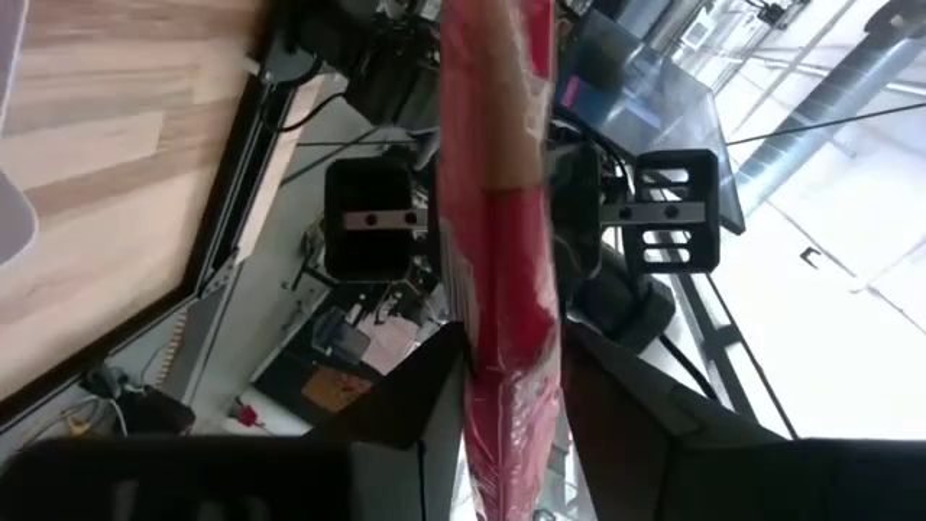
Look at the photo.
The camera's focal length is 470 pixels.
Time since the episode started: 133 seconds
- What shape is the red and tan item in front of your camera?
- It is long and narrow, like a strip.
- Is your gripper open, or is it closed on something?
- Closed on a packaged item
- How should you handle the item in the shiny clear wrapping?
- Grip gently to avoid tearing the wrapping
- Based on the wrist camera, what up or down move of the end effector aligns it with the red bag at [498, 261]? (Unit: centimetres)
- up 2.4 cm
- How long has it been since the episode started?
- It has been 133 seconds since the episode started.
